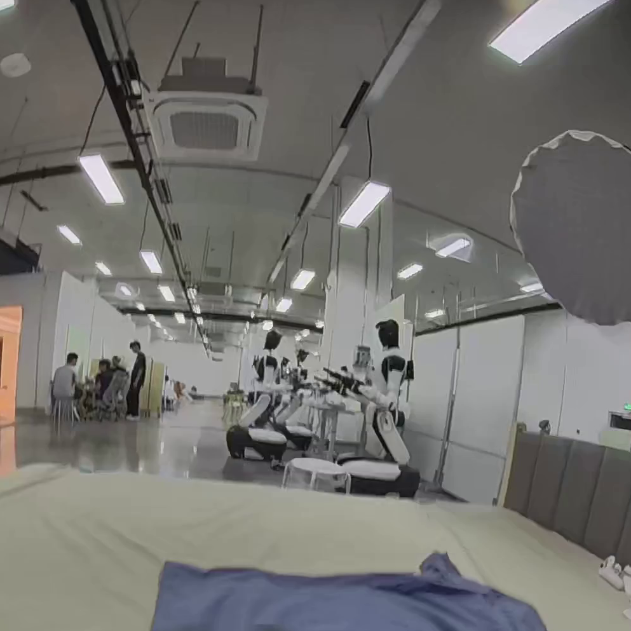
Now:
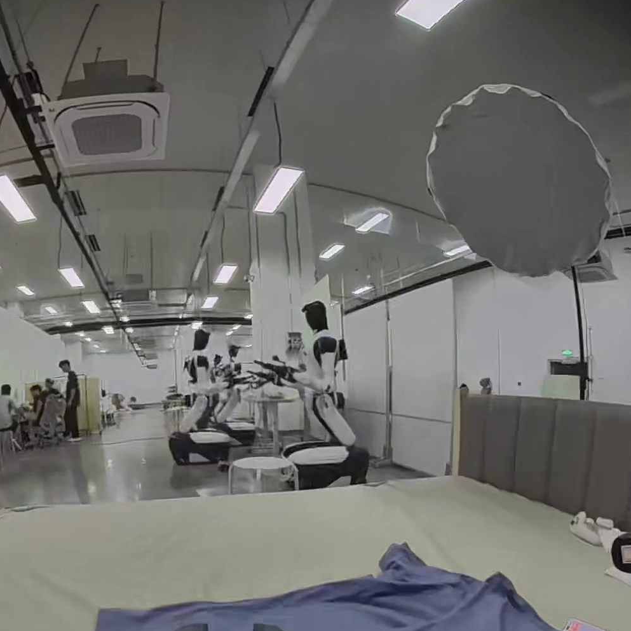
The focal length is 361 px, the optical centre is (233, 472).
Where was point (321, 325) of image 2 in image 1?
[392, 343]
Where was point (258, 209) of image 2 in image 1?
[342, 221]
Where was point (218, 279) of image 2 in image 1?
[295, 284]
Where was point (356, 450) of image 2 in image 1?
[409, 470]
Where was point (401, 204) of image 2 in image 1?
[484, 234]
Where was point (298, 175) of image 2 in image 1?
[386, 192]
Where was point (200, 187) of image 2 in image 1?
[287, 192]
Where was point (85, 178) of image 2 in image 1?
[175, 169]
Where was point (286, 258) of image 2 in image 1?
[365, 273]
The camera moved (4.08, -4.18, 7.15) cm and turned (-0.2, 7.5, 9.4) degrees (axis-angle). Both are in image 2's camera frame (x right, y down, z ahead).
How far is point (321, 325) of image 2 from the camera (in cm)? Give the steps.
In image 1: (392, 343)
Lens distortion: too large to triangulate
Depth ≈ 275.0 cm
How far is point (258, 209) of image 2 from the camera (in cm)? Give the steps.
In image 1: (342, 221)
Lens distortion: too large to triangulate
Depth ≈ 419.1 cm
